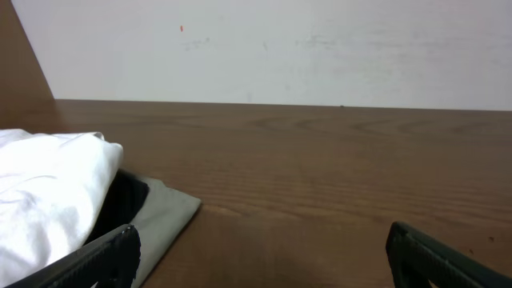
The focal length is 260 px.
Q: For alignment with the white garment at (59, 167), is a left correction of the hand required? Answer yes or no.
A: yes
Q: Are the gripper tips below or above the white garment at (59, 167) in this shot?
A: below
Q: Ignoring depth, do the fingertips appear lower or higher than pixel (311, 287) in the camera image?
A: higher
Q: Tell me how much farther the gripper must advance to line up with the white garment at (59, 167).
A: 12.5 cm
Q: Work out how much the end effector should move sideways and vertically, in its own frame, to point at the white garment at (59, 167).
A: 17.6 cm left and 4.7 cm down
